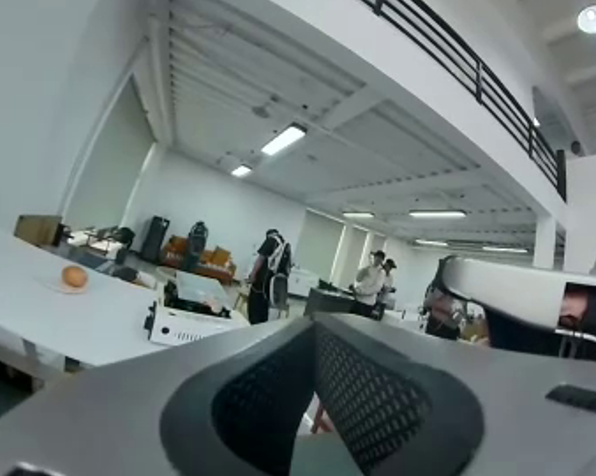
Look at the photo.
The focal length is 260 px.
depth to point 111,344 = 60 centimetres
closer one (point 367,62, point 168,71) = point 367,62
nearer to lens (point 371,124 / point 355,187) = point 371,124
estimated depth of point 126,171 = 428 centimetres
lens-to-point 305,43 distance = 145 centimetres
